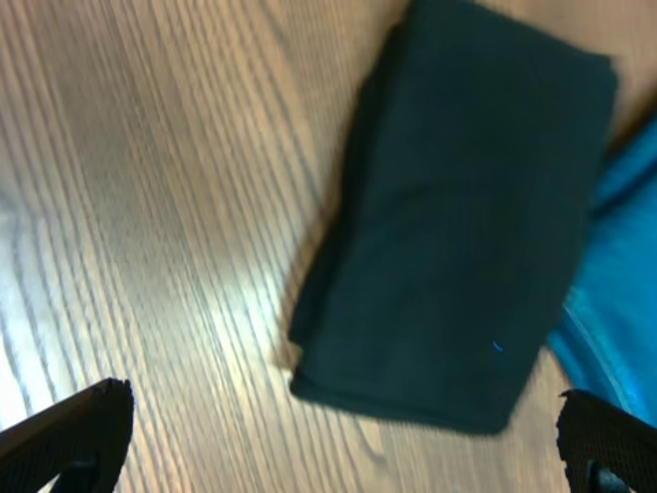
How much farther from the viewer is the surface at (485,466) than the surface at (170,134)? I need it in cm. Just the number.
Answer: 8.4
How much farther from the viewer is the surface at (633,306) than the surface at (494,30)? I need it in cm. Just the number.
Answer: 4.0
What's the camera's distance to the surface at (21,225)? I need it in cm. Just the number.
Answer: 22.6
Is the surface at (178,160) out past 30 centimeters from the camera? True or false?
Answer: false
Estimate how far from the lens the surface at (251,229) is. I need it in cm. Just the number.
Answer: 26.0
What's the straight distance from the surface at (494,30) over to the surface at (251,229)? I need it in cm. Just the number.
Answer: 17.7
